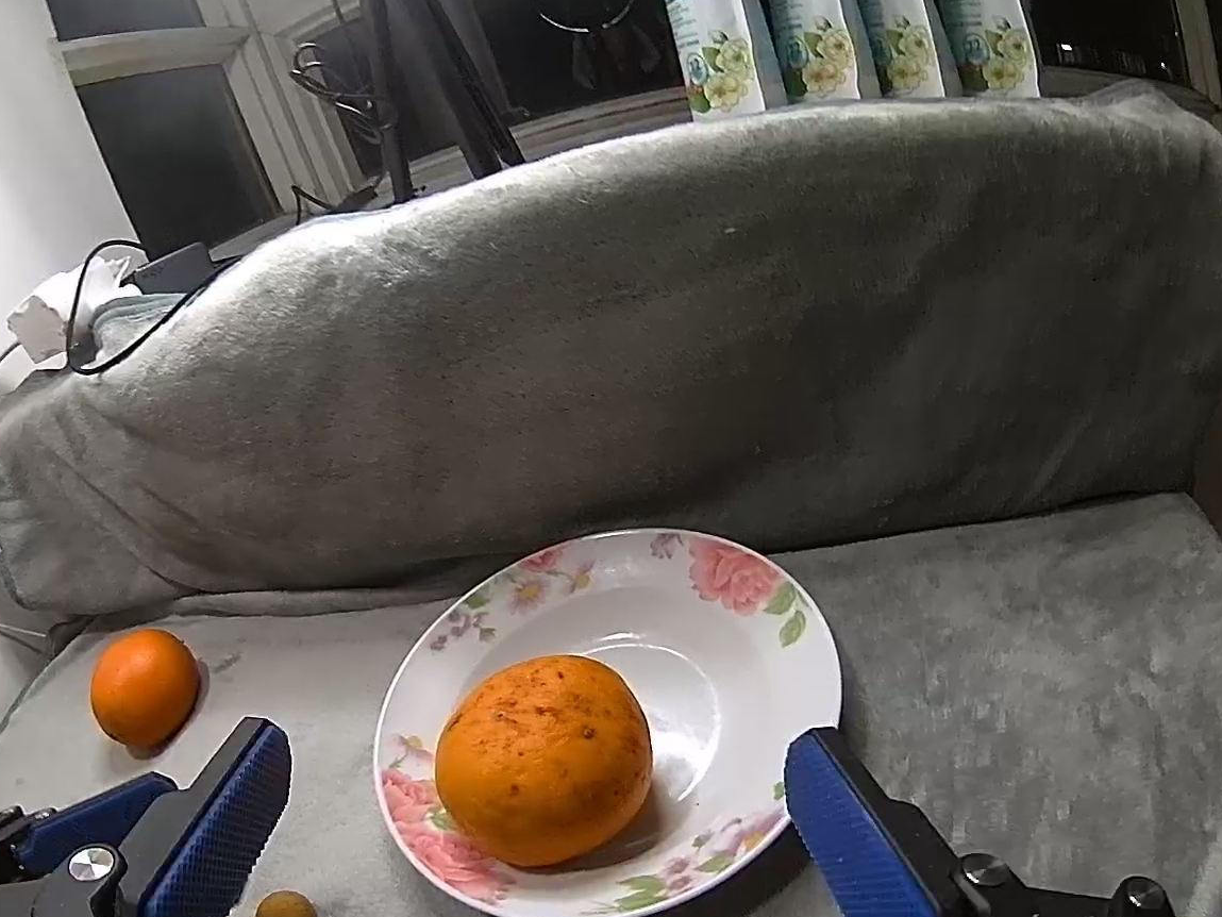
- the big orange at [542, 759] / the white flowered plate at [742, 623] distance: 4.3 inches
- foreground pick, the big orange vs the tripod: the big orange
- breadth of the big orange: 2.8 inches
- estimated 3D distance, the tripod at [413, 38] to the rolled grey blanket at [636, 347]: 9.1 inches
